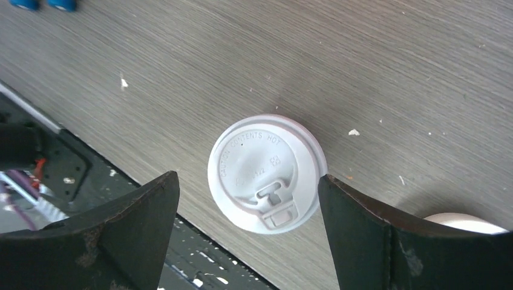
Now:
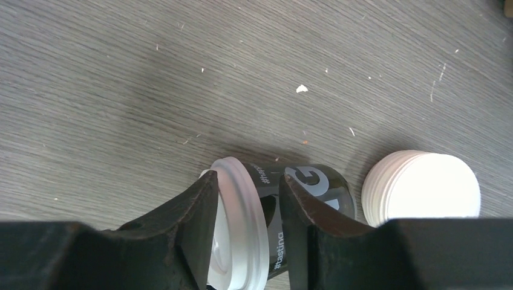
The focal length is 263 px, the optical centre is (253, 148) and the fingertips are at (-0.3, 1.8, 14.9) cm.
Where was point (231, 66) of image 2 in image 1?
[298, 107]
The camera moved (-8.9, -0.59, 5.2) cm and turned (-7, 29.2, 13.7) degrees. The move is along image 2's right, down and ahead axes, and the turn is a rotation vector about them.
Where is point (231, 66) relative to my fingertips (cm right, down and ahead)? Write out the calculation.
Match in image 1: (298, 107)
Lens distortion: small
Corrected for the turn = (298, 107) rotated by (7, -29.2, -13.7) degrees = (144, 76)
Disparity in x = 144 - 231 = -87 px
Pixels from centre = 144 - 253 = -109 px
Depth = (focal length * move right - pixels from centre * move ahead) / disparity = (263 * (-8.9) - (-109) * 5.2) / (-87) = (-2340.7 - (-566.8)) / (-87) = -1773.9 / (-87) = 20.4 cm
Right of the camera = (x - centre x) * depth / focal length = (231 - 253) * 20.4 / 263 = -1.7 cm
Down from the camera = (y - centre y) * depth / focal length = (66 - 148) * 20.4 / 263 = -6.4 cm
Offset = (right, down, depth) - fingertips = (-1.7, -6.4, 20.4) - (-0.3, 1.8, 14.9) = (-1.4, -8.2, 5.5) cm
Would the fingertips close on that exact spot? no
